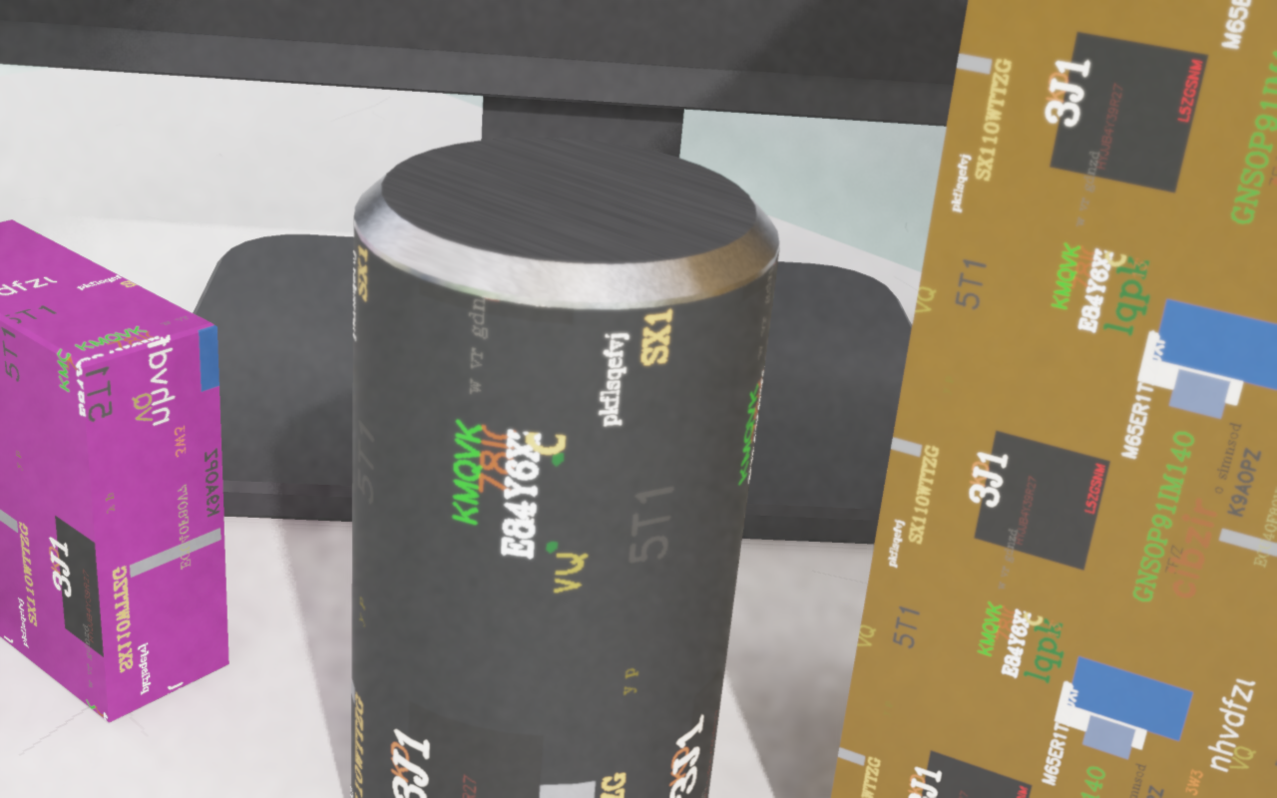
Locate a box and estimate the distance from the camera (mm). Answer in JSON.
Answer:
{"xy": [108, 480], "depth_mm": 293}

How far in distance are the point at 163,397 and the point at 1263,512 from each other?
0.190m

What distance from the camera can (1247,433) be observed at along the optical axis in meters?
0.223

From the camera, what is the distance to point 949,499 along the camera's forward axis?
0.247 metres

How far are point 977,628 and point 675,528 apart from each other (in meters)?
0.051

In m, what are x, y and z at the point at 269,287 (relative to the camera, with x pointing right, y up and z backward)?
(-0.112, 0.034, -0.488)

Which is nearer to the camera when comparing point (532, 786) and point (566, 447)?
point (566, 447)

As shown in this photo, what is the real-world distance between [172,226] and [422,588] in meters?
0.343

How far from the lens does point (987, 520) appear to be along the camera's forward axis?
246 millimetres

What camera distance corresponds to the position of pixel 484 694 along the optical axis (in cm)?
25.1

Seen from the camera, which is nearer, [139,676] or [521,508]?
[521,508]

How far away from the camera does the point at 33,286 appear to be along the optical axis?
0.307 meters

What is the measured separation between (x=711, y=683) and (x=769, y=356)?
0.213 metres

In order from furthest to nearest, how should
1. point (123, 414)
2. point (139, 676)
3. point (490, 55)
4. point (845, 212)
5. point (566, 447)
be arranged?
1. point (845, 212)
2. point (490, 55)
3. point (139, 676)
4. point (123, 414)
5. point (566, 447)

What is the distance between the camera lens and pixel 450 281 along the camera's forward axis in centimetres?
22.4

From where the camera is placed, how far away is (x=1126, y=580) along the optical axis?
0.239m

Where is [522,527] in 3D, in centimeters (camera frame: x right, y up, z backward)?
(-1.7, -1.9, -23.7)

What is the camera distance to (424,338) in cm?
23.0
